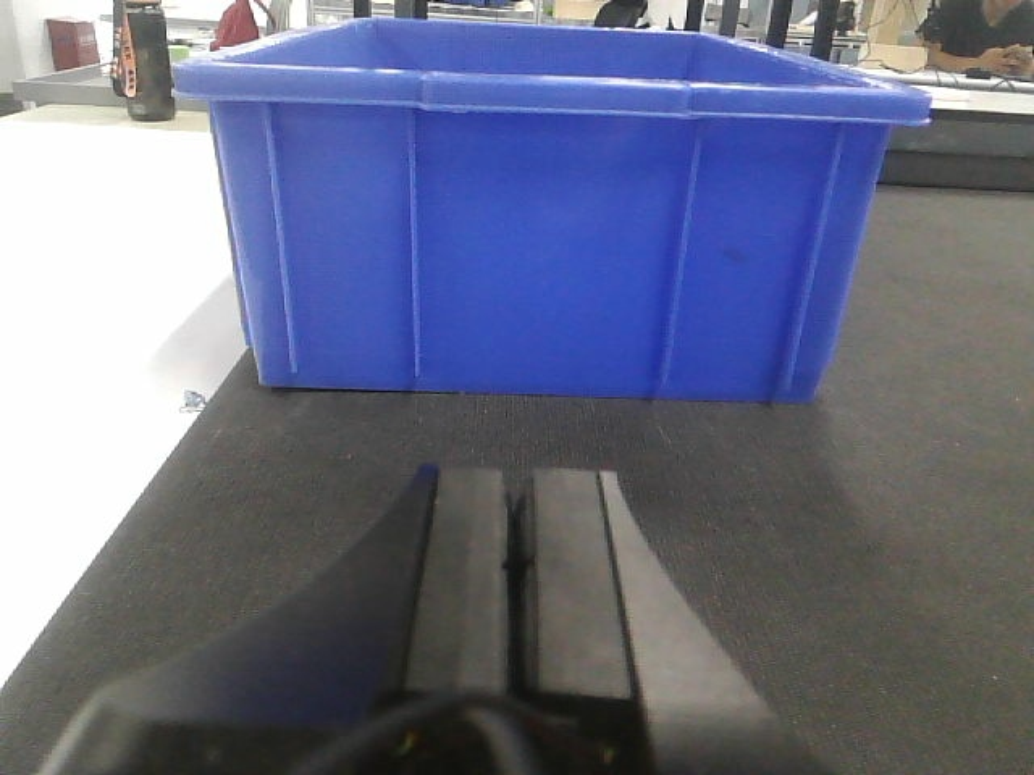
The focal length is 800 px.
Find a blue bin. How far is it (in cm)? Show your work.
Position in the image: (550, 226)
Opposite edges: (221, 199), (867, 218)
Span in pixels = √((867 - 221)² + (218 - 199)²) = 646 px
Actual span ≈ 32.4 cm
Distance = focal length × actual span / span in pixels = 800 × 32.4 / 646 = 40.1 cm
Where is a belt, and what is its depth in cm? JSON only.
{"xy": [905, 535], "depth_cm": 34.8}
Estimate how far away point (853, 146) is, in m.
0.387
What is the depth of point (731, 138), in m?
0.380
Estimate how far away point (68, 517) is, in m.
0.338
